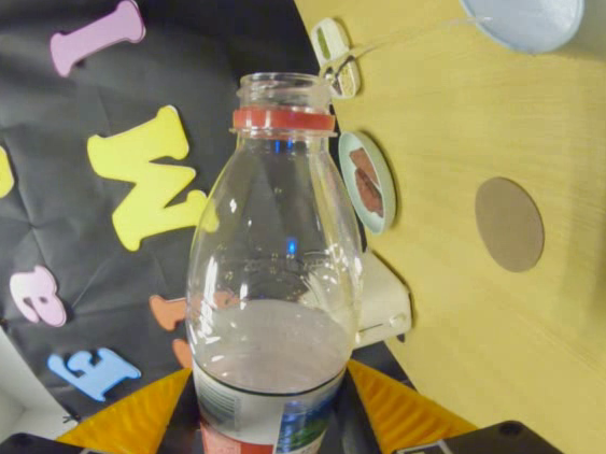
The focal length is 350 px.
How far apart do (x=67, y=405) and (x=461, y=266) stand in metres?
1.693

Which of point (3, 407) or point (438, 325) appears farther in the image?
point (3, 407)

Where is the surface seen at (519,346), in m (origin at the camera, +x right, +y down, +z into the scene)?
(0.248, 0.151, 0.320)

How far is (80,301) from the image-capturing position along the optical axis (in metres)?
0.978

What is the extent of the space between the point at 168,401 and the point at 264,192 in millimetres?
89

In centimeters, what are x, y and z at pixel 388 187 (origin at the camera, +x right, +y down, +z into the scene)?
(13.7, -7.1, 55.0)

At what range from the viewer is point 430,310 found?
577 millimetres

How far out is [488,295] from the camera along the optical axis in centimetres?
37.3

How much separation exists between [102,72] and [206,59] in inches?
11.76

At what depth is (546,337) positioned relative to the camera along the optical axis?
269mm

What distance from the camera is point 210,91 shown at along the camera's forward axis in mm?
772

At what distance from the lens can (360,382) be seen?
0.379 ft

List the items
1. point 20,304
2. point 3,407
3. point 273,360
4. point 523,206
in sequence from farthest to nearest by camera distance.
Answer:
point 3,407
point 20,304
point 523,206
point 273,360

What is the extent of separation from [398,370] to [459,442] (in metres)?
1.057

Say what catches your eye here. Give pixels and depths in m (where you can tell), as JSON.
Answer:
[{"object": "small plate", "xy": [368, 181], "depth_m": 0.611}, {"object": "pale block", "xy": [383, 307], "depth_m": 0.569}, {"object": "round brown coaster", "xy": [509, 224], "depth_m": 0.301}, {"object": "clear bottle", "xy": [273, 280]}]

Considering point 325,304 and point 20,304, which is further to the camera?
point 20,304

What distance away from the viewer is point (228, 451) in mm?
107

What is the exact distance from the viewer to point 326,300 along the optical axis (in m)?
0.097
